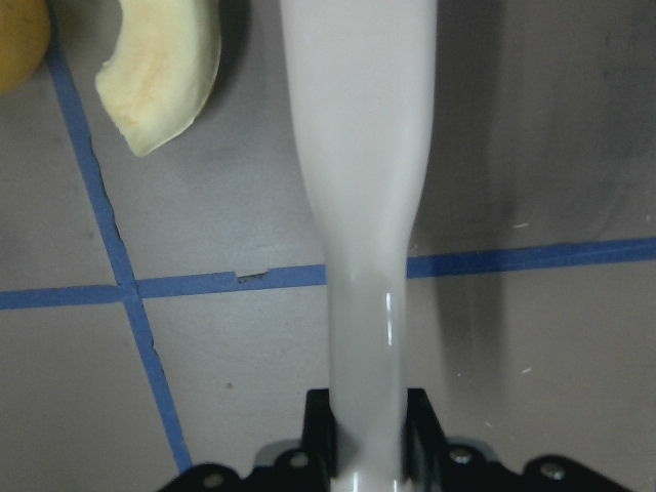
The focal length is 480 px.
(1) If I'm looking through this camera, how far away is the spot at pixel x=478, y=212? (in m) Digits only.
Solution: 0.190
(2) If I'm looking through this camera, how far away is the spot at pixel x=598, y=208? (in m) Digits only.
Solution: 0.183
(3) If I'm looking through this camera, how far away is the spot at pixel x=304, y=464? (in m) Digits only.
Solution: 0.111
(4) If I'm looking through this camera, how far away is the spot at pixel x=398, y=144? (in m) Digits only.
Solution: 0.122
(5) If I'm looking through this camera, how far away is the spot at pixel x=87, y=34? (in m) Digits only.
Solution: 0.186
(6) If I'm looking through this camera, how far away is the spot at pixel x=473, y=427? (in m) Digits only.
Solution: 0.229
